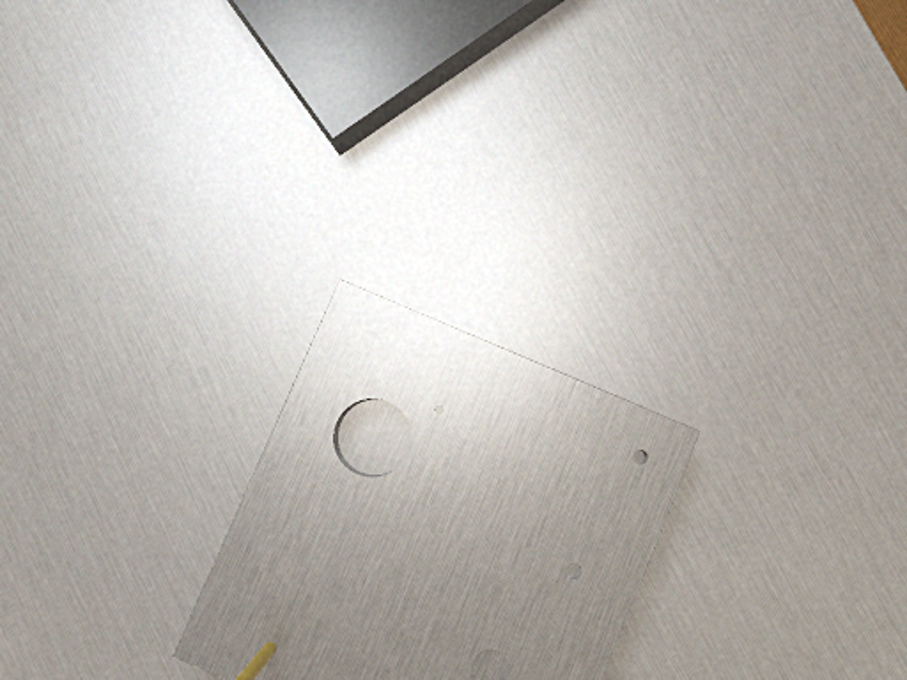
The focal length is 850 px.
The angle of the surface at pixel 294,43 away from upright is 90 deg.
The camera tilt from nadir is 6 deg.
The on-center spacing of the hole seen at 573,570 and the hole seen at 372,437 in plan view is 10 centimeters.
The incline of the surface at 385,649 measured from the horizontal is 0 deg.
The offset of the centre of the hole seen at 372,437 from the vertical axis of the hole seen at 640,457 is 12 centimeters.
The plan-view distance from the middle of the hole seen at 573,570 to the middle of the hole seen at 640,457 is 6 centimeters.
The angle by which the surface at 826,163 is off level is 0 deg.
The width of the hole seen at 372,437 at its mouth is 3 centimeters.
